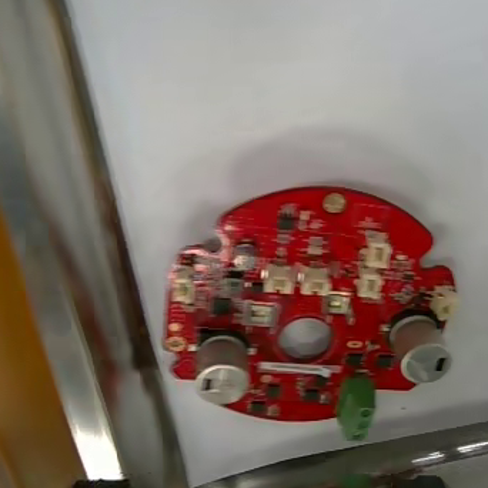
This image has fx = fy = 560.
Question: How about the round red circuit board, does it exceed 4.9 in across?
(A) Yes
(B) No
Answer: B

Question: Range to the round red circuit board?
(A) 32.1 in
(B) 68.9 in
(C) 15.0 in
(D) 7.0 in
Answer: D

